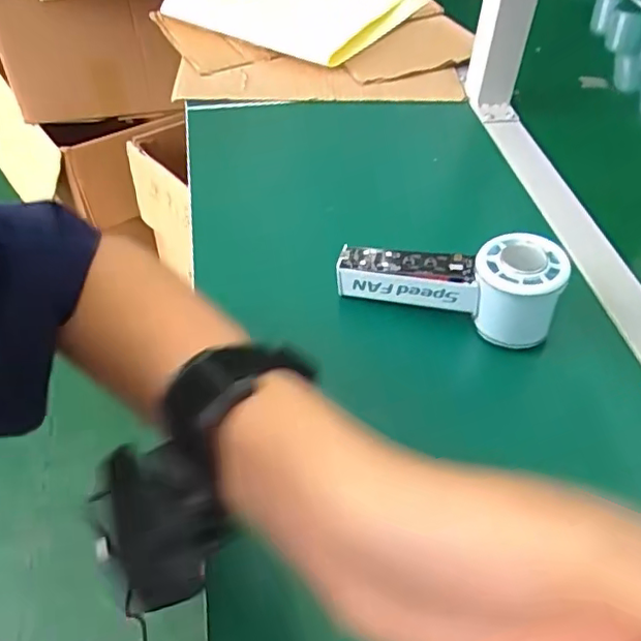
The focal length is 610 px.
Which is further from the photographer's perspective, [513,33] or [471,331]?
[513,33]

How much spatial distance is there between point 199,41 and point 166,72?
1.273ft

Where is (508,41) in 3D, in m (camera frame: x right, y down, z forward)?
(0.185, -0.275, 0.600)

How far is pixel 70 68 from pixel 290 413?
3.542 ft

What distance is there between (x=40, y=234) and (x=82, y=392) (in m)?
1.010

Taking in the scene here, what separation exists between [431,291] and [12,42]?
97.9 centimetres

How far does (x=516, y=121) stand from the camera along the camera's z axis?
63.0 cm

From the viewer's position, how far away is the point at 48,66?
3.547ft

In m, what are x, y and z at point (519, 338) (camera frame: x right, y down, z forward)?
(0.135, 0.012, 0.412)

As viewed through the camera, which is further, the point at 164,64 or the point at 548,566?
the point at 164,64

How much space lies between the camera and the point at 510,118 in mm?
629

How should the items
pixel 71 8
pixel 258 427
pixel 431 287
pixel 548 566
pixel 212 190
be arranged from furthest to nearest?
pixel 71 8
pixel 212 190
pixel 431 287
pixel 258 427
pixel 548 566

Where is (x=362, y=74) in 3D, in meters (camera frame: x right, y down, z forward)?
(0.047, -0.273, 0.676)

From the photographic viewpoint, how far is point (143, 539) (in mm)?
198

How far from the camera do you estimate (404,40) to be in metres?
0.739

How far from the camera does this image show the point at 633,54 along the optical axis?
35.96 inches

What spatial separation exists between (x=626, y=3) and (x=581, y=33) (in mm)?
413

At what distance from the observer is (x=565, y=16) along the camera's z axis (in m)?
1.256

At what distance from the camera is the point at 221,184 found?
754 mm

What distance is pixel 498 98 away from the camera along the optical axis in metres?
0.633

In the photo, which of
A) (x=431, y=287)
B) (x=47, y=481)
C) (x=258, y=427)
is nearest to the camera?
(x=258, y=427)

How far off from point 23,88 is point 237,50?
65.3 cm
